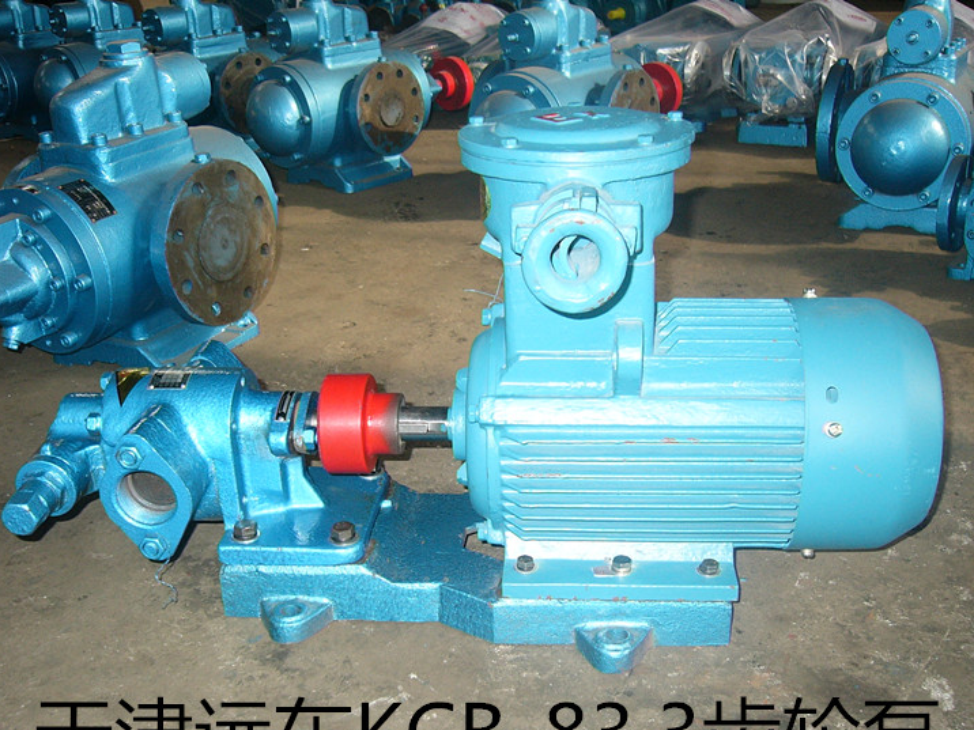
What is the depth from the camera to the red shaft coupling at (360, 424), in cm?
89.5
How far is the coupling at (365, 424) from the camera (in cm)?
90.2
